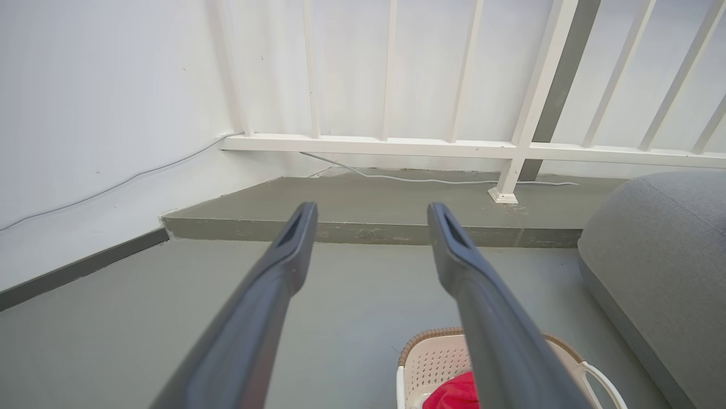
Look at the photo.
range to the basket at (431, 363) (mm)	461
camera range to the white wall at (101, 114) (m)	0.563
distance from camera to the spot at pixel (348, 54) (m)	0.871
